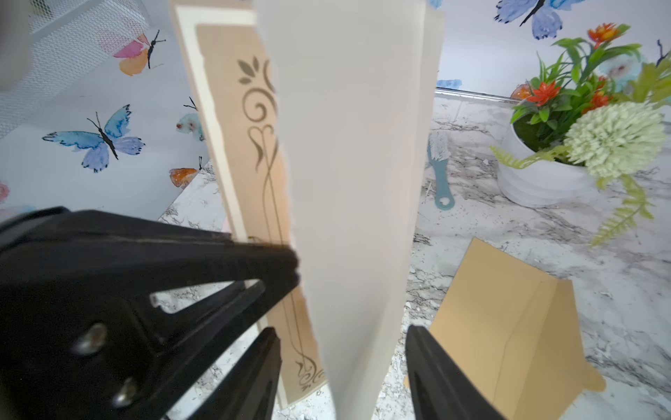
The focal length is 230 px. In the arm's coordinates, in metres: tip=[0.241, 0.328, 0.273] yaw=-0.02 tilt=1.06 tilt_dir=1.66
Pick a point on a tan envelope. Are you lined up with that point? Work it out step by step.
Tan envelope: pixel (509, 328)
Where the gripper would land if lowered vertically: (378, 366)
Error right in the image ≈ 0.170 m
Error up in the image ≈ 0.039 m
Image right, in the arm's axes = (cos(yaw), sin(yaw)) = (cos(-0.02), sin(-0.02)) = (1.000, -0.020)
Image up, in the arm's axes = (-sin(yaw), cos(yaw)) = (0.020, 1.000)
Move = error right · image right + error up · image up = 0.170 · (1.000, -0.020) + 0.039 · (0.020, 1.000) = (0.171, 0.036) m
Goal = tip + move = (0.241, 0.328) + (0.171, 0.036) = (0.412, 0.364) m
Distance to move = √(0.171² + 0.036²) = 0.175 m
Lined up (within 0.02 m)? 0.175 ≥ 0.02, so no
